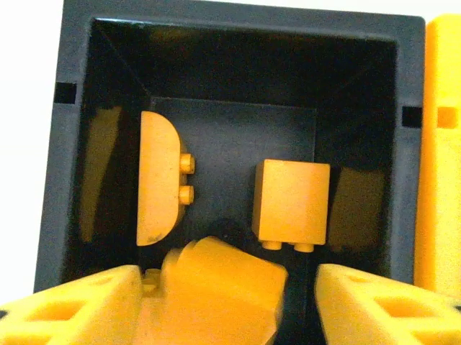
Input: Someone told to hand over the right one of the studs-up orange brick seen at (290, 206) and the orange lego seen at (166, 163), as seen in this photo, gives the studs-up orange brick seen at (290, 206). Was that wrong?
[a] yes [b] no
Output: b
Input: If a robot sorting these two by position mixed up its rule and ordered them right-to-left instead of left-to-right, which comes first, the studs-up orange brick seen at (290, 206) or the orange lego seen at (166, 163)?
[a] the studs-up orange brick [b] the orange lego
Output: a
